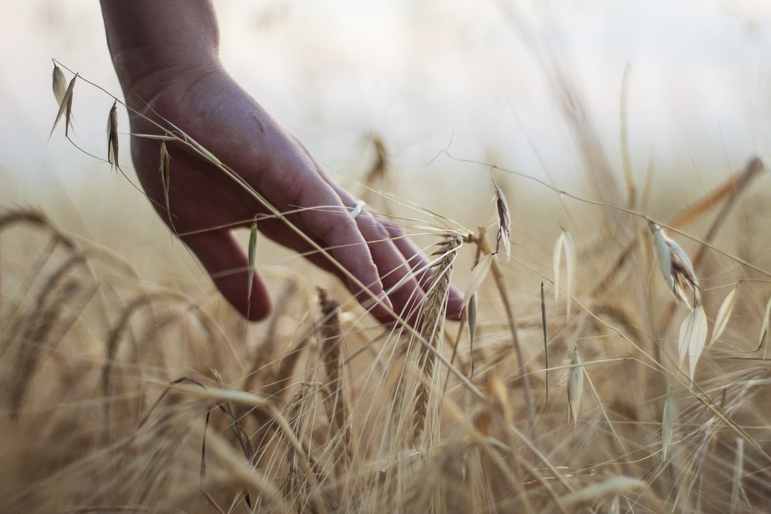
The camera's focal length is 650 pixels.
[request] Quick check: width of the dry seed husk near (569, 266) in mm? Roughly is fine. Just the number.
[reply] 6
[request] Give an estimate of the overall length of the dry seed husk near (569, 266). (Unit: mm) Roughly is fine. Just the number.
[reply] 25
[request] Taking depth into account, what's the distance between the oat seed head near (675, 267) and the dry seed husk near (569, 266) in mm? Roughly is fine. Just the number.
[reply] 27
